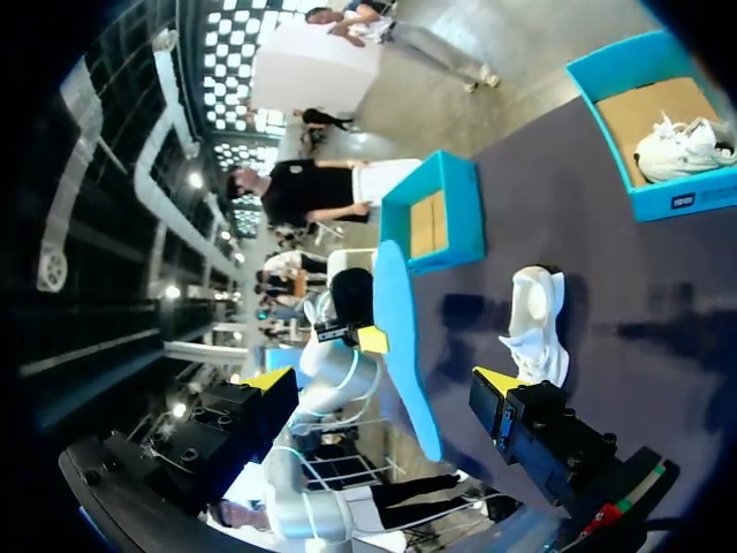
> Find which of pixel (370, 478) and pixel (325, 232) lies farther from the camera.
pixel (325, 232)
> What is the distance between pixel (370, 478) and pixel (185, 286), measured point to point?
6.68 m
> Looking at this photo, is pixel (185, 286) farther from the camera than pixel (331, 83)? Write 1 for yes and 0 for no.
1
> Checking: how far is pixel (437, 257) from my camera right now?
0.62 m
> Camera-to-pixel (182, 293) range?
5.09 m
